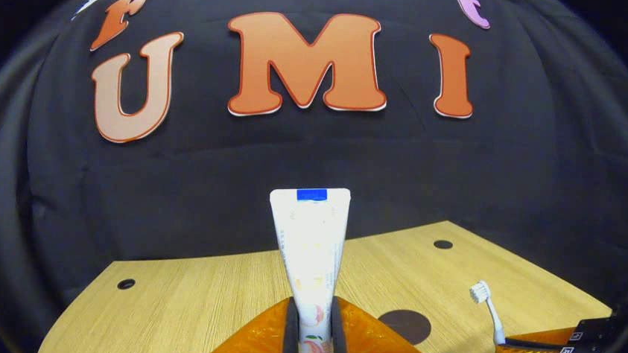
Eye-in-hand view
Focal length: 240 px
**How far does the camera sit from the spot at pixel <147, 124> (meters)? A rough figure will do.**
0.46 meters

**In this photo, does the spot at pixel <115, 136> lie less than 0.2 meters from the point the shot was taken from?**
nope

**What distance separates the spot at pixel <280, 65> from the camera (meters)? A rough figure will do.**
0.49 meters

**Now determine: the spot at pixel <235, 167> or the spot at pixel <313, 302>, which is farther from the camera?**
the spot at pixel <235, 167>

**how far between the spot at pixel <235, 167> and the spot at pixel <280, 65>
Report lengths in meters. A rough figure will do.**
0.29 meters

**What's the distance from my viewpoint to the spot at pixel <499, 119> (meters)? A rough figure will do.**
0.66 meters

